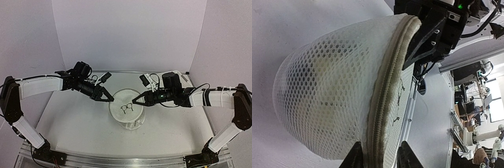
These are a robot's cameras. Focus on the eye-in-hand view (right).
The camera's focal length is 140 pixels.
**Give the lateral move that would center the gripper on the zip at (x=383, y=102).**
right by 1 mm

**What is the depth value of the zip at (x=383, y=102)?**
78 mm

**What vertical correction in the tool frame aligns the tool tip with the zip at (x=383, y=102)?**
up by 40 mm

